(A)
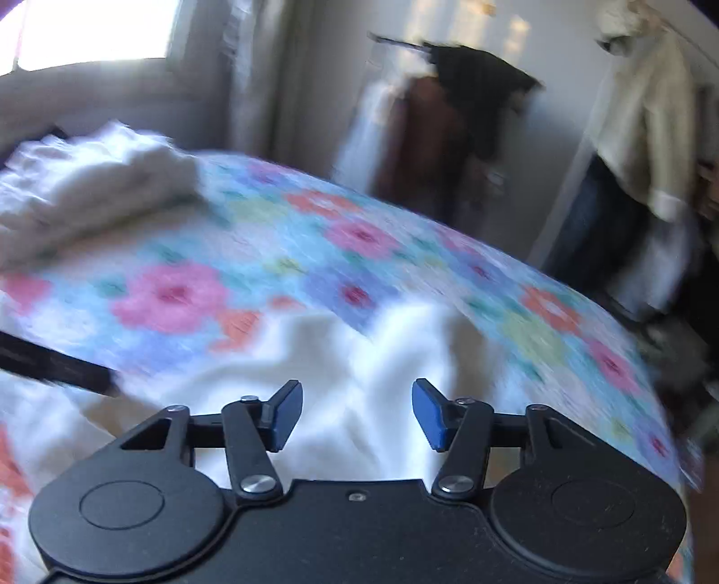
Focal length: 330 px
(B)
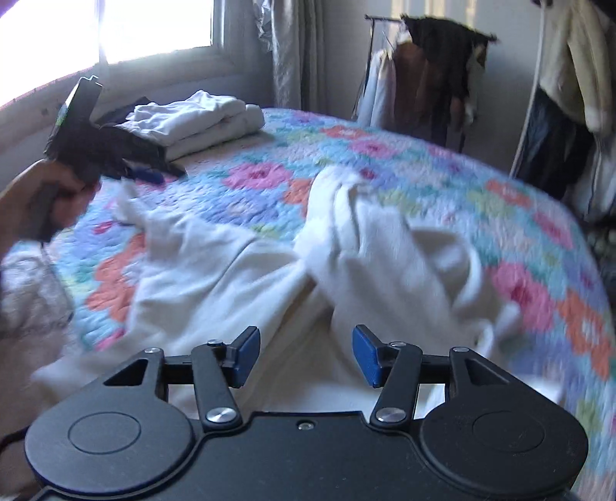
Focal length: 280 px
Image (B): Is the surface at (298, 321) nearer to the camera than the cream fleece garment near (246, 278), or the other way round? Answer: surface at (298, 321)
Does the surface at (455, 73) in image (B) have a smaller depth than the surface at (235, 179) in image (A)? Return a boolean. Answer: False
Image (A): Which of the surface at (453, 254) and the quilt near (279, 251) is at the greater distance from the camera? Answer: surface at (453, 254)
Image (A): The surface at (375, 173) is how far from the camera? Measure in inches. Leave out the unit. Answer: 39.2
